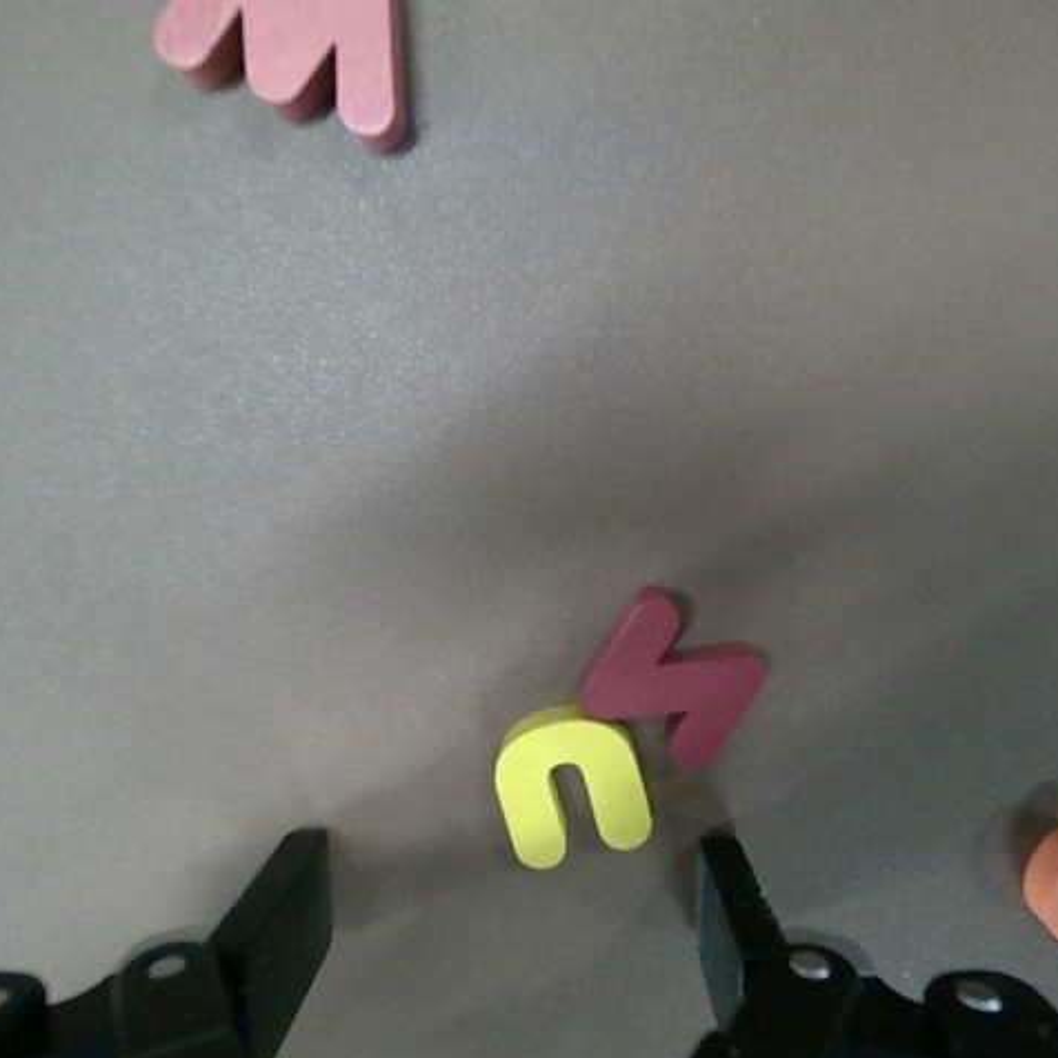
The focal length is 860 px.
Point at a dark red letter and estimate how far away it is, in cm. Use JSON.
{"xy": [676, 685], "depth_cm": 13.5}
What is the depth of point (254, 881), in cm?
13.7
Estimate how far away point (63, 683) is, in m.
0.143
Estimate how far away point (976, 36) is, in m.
0.125
